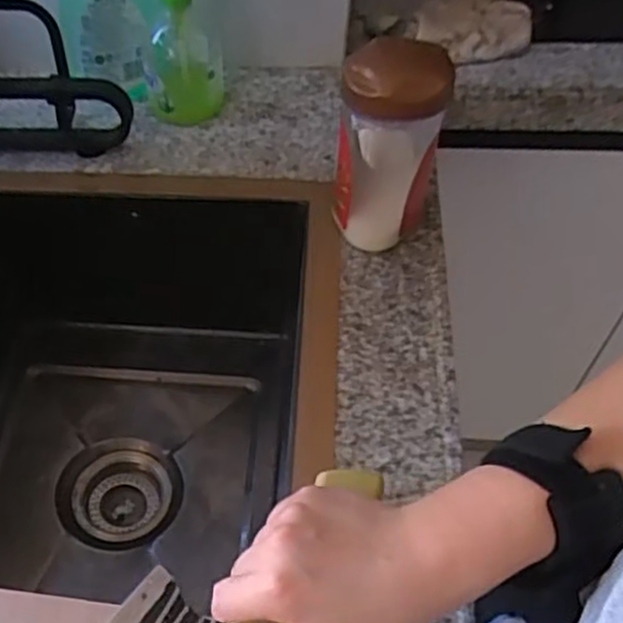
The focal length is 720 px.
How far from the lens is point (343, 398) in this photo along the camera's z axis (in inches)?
22.92

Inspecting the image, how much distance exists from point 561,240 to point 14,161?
77.8 centimetres

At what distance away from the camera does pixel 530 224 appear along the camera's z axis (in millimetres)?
1109

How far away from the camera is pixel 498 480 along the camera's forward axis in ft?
1.140

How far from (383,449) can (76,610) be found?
0.828 feet

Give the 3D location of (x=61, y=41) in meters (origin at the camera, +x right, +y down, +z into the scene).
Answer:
(-0.269, -0.286, 0.770)

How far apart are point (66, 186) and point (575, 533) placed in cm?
58.9

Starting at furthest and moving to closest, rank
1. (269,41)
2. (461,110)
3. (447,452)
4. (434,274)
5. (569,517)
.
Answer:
(269,41), (461,110), (434,274), (447,452), (569,517)

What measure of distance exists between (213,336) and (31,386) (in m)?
0.226

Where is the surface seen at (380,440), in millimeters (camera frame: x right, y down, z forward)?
(51, 100, 559)

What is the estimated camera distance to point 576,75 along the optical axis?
2.875ft

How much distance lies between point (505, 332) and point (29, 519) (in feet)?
2.763

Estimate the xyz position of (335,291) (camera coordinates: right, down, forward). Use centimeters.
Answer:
(1.9, -1.6, 69.1)

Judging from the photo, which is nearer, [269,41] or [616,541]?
[616,541]

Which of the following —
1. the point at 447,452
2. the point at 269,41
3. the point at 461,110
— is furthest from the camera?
the point at 269,41

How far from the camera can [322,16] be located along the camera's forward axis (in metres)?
1.079

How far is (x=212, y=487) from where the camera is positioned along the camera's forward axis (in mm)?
745

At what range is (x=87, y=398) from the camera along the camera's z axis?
818mm

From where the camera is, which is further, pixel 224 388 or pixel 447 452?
pixel 224 388

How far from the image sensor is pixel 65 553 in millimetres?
682

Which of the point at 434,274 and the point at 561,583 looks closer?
the point at 561,583

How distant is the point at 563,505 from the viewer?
34.6 cm

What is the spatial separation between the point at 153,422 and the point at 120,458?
58 mm
